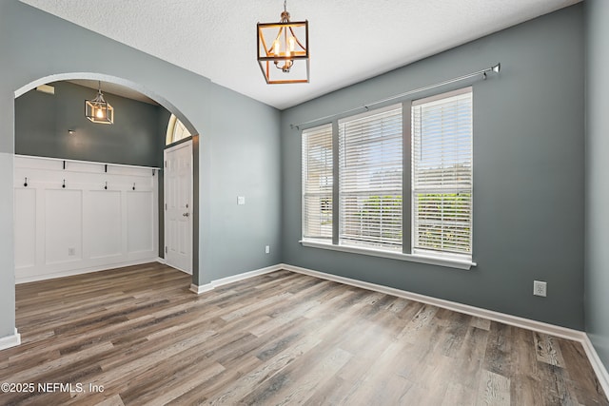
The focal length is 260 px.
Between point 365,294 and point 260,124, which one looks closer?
point 365,294

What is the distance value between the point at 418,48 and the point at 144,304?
4.06m

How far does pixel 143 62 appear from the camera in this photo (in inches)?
109

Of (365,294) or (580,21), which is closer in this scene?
(580,21)

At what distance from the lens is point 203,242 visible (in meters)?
3.34

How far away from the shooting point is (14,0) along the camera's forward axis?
6.72ft

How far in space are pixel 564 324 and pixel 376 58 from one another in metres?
3.06

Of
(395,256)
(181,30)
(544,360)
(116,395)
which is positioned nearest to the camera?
(116,395)

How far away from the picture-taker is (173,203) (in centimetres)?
453

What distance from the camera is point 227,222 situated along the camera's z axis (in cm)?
368

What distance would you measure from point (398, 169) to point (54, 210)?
5.02 meters

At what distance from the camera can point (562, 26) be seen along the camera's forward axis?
2133 millimetres

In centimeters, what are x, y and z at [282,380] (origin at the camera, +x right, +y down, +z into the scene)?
(-14, 113, 162)

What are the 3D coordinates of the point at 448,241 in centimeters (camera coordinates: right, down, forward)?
(155, 42, 274)

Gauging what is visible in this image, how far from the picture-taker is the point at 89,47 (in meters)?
2.41

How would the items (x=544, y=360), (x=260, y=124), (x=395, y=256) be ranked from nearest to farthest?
(x=544, y=360) → (x=395, y=256) → (x=260, y=124)

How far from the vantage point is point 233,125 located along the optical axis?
12.3ft

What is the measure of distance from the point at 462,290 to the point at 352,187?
5.69 ft

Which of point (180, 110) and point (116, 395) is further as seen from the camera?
point (180, 110)

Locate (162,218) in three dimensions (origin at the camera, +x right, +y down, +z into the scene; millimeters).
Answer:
(-2713, 290, 4879)

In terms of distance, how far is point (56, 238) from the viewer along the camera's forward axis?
3.88m

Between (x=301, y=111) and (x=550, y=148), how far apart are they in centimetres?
309

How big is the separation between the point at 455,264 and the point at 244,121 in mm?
3334
